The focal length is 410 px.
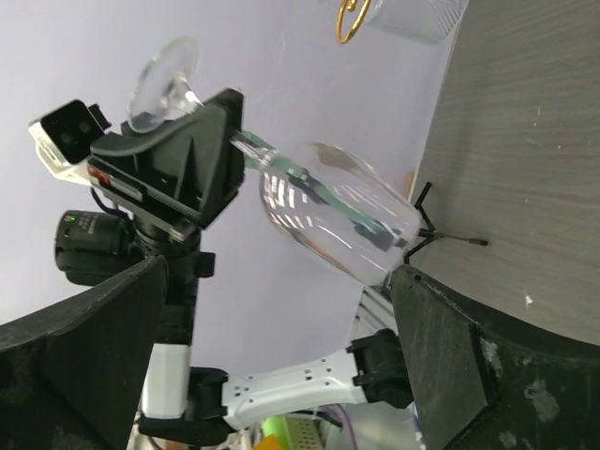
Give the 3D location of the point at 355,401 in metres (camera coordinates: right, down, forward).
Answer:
(0.073, 0.234, 0.538)

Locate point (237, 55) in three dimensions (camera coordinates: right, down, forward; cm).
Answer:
(-11.5, -31.0, 73.6)

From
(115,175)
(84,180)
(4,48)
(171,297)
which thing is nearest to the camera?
(115,175)

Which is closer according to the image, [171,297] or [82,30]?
[171,297]

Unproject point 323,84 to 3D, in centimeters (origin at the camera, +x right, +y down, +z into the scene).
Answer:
(4.5, -27.3, 79.0)

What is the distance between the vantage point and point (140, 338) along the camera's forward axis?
0.12 metres

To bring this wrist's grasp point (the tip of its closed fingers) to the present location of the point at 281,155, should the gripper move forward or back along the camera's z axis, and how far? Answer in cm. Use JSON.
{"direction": "forward", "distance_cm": 9.1}

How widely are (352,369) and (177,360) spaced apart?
0.748 ft

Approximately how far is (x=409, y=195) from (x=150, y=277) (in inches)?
29.73

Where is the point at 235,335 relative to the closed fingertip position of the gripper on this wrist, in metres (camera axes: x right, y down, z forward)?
(-0.125, 0.211, 0.687)

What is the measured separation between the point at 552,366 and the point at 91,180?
1.014 feet

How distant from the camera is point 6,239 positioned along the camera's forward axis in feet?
2.24

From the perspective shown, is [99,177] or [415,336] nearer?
[415,336]

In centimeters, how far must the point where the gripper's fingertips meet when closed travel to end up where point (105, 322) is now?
6.5

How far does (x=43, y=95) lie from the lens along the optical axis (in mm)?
660

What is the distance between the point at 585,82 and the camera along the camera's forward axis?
1.580ft

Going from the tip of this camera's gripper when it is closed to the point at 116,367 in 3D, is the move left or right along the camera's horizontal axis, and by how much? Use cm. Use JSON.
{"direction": "left", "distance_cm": 4.0}

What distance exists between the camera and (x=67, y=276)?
35.2 centimetres

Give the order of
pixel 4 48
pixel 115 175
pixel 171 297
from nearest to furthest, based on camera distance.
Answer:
pixel 115 175
pixel 171 297
pixel 4 48

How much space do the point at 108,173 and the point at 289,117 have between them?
0.54 meters

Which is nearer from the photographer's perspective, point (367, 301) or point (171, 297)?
point (171, 297)

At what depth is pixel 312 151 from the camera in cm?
24.3

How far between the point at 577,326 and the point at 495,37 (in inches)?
18.06

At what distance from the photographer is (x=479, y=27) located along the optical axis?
0.69 meters

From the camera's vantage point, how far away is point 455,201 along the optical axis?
2.188ft

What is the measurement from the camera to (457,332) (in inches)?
3.69

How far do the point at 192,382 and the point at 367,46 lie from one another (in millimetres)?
682
